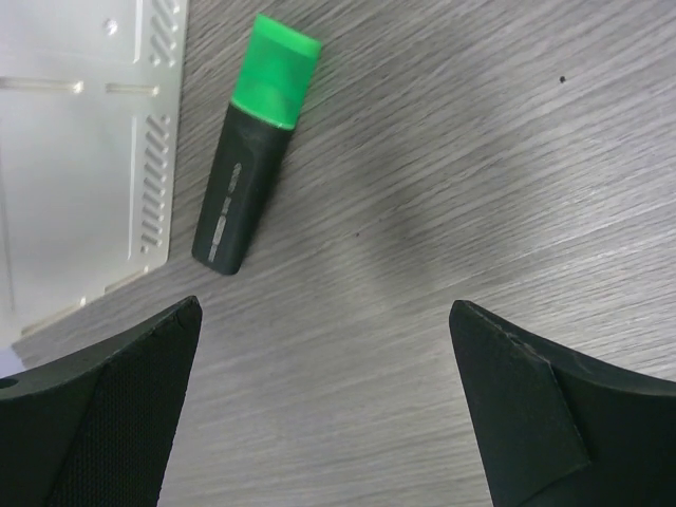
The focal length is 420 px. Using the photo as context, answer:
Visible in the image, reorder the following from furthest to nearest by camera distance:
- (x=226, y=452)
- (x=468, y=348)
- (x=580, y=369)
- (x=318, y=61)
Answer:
(x=226, y=452) > (x=318, y=61) > (x=468, y=348) > (x=580, y=369)

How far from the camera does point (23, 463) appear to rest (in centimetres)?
6.3

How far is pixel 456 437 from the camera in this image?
194mm

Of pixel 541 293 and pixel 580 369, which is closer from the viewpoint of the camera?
pixel 580 369

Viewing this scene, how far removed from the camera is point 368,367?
0.195 metres

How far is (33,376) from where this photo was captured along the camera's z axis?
0.081 meters

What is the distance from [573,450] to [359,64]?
136 millimetres

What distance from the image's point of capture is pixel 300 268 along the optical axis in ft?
0.616

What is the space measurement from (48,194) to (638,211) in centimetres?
19.7

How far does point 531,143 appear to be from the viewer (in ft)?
0.475

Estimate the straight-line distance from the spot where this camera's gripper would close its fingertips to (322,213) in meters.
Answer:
0.045

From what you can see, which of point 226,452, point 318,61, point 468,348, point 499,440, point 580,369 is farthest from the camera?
point 226,452

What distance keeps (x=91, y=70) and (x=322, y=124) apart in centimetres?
8.0

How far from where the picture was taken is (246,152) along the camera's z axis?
16.0 cm

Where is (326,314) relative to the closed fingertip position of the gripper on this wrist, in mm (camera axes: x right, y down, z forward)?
(-2, 9, 42)

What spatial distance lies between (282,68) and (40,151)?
0.081 metres

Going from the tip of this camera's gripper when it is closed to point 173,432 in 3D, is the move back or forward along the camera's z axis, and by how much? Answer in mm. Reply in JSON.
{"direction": "back", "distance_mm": 26}

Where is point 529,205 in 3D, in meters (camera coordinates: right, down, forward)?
(0.070, -0.018, 0.152)

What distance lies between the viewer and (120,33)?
137 millimetres

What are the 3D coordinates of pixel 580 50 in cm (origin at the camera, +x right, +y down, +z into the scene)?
(7.8, -6.6, 13.2)

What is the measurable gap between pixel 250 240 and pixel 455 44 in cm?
11.4

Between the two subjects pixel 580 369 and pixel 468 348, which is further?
pixel 468 348

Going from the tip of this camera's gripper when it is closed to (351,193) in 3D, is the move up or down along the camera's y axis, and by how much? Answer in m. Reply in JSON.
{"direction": "up", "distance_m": 0.043}

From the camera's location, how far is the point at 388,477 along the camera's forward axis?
0.213m

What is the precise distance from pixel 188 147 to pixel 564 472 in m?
0.177

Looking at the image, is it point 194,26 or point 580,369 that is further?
point 194,26

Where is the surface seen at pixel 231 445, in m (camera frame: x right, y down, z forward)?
(-0.062, 0.110, 0.239)
